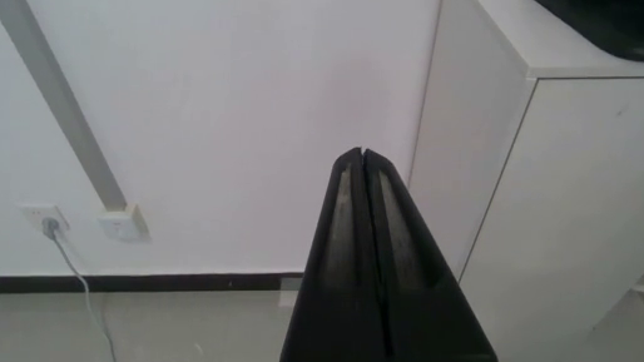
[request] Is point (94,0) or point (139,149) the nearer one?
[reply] Point (94,0).
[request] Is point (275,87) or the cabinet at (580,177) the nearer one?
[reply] The cabinet at (580,177).
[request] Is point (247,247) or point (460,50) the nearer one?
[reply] Point (460,50).
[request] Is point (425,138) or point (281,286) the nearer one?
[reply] Point (425,138).
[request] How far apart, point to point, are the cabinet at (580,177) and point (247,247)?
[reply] About 73.6cm.
